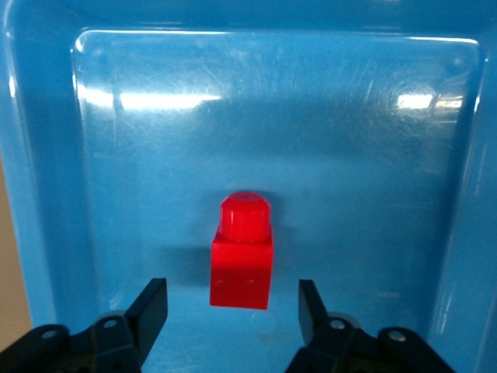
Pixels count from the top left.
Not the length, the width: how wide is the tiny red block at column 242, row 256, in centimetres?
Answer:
3.1cm
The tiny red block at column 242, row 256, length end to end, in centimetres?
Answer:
6.1cm
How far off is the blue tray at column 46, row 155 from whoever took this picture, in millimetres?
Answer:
152mm
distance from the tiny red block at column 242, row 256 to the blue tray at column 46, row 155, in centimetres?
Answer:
11.2cm
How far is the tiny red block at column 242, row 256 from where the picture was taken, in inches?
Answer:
5.9in
